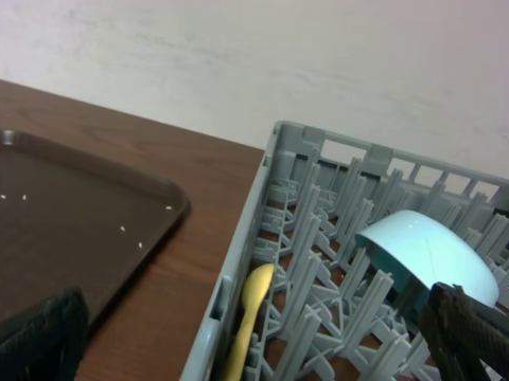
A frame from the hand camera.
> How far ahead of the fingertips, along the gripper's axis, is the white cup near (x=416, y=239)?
5.6 in.
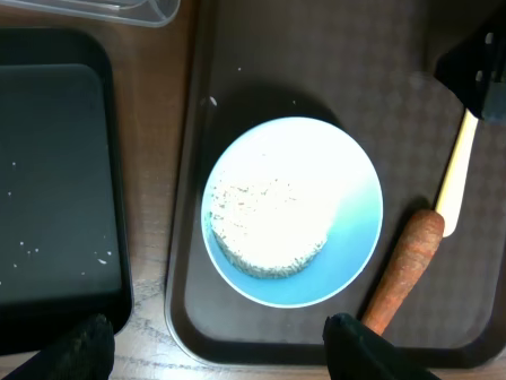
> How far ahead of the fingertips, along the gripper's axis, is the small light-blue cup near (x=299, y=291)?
5.3 in.
